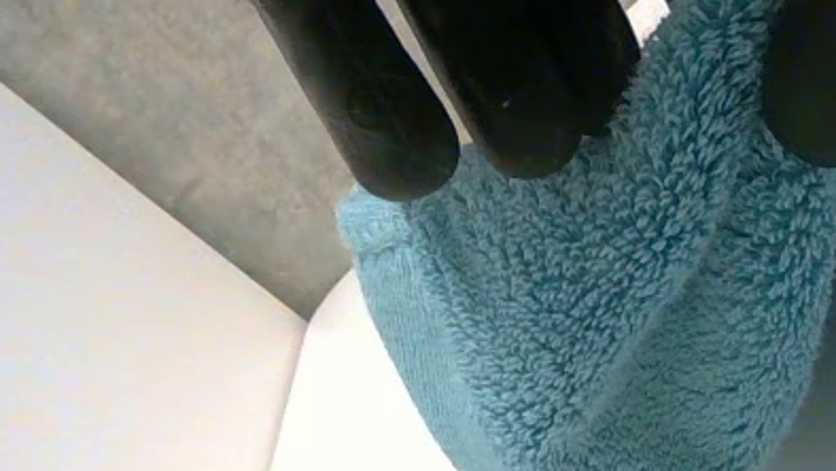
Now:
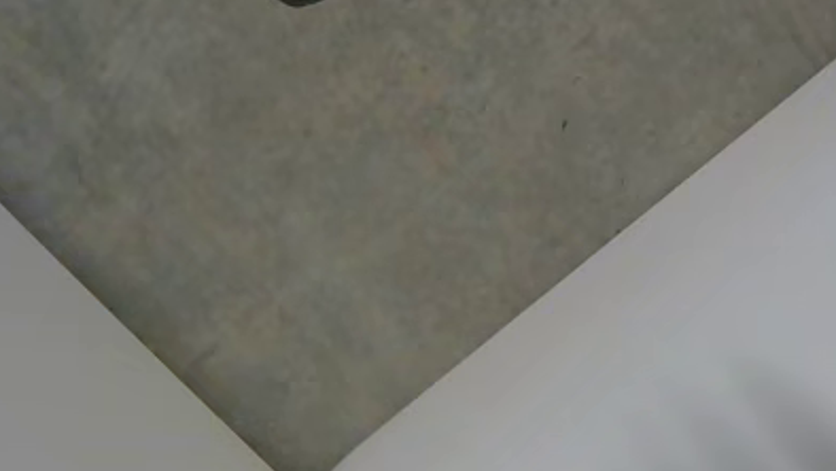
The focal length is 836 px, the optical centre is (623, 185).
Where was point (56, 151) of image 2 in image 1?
out of view
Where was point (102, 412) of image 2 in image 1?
[93, 240]
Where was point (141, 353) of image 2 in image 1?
[124, 188]
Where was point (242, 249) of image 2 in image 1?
[212, 80]
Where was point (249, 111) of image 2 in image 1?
out of view
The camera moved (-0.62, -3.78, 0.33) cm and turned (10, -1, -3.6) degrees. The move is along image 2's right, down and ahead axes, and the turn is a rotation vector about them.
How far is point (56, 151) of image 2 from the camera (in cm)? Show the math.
Same point in image 1: out of view, so can't triangulate
Depth ≈ 60.6 cm
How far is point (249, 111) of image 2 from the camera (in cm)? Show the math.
Same point in image 1: out of view, so can't triangulate
Depth ≈ 62.7 cm
